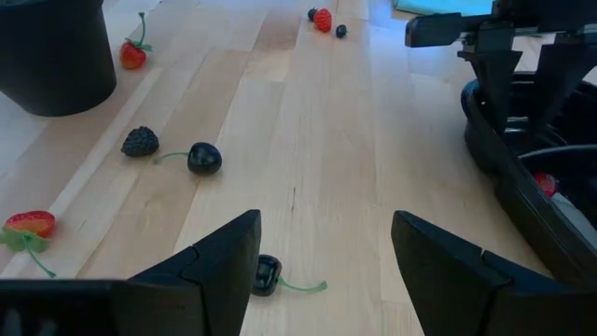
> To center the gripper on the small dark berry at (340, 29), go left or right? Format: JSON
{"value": "right"}
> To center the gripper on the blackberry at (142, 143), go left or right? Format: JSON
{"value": "left"}
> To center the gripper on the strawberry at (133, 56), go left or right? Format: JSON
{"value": "left"}
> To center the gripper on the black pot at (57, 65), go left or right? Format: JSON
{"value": "left"}
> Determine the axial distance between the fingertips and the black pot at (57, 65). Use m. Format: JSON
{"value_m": 0.138}
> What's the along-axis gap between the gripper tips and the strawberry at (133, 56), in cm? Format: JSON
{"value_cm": 22.2}
